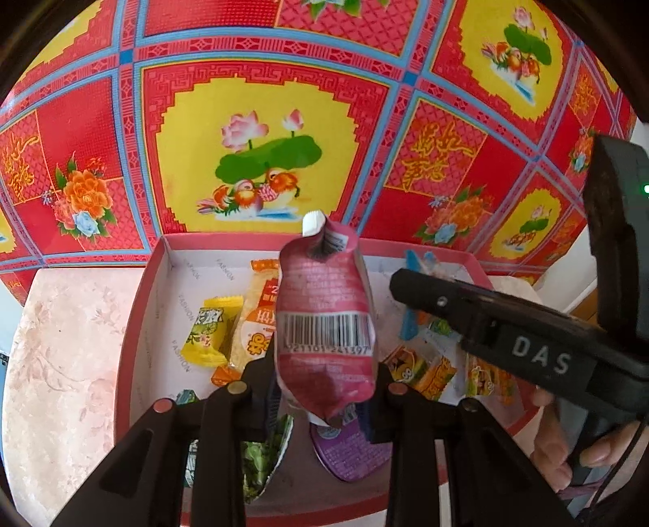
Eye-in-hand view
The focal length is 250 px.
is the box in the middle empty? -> no, there are several colourful packets in it.
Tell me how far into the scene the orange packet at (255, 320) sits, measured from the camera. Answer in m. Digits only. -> 0.147
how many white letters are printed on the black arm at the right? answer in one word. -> three
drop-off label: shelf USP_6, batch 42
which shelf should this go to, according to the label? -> shelf USP_6
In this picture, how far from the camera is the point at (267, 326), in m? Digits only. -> 0.146
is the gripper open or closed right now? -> closed on a pink packet
